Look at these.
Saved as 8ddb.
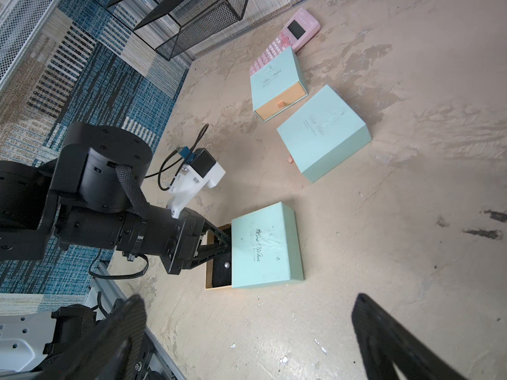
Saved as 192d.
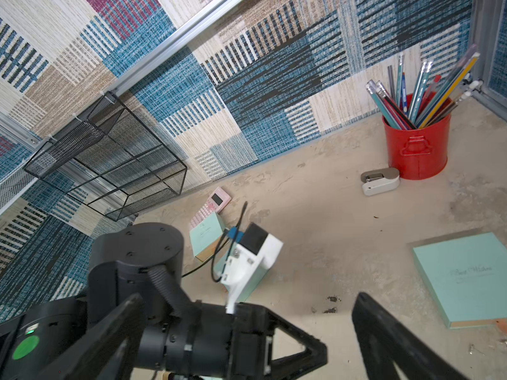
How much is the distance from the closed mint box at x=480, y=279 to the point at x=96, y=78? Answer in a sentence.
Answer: A string stretched from the closed mint box at x=480, y=279 to the point at x=96, y=78 would measure 85.1cm.
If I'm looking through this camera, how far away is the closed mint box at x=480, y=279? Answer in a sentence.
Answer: In this image, the depth of the closed mint box at x=480, y=279 is roughly 27.2cm.
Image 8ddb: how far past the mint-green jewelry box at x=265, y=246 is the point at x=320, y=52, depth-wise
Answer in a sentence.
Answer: The point at x=320, y=52 is more remote from the camera than the mint-green jewelry box at x=265, y=246 by 10.3cm.
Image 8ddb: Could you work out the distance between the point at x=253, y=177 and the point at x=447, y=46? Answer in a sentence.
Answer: The Euclidean distance from the point at x=253, y=177 to the point at x=447, y=46 measures 30.3cm.
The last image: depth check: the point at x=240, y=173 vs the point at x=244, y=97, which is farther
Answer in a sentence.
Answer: Of the point at x=240, y=173 and the point at x=244, y=97, the camera is farther from the point at x=240, y=173.
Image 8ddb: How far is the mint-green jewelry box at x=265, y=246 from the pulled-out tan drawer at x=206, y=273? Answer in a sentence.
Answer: The real-world distance between the mint-green jewelry box at x=265, y=246 and the pulled-out tan drawer at x=206, y=273 is approximately 12.1cm.
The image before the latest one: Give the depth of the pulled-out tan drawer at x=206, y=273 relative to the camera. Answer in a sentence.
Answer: The pulled-out tan drawer at x=206, y=273 sits 34.4cm from the camera.
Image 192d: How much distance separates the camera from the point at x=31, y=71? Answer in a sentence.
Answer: The depth of the point at x=31, y=71 is 55.0cm.
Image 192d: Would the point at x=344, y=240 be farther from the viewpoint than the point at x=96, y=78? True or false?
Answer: False.
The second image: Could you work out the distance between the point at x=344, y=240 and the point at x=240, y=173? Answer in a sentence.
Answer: Between the point at x=344, y=240 and the point at x=240, y=173, the distance is 40.4cm.
